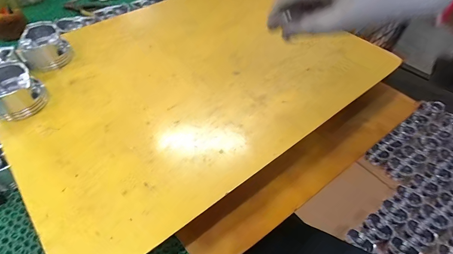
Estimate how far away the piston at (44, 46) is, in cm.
49.9
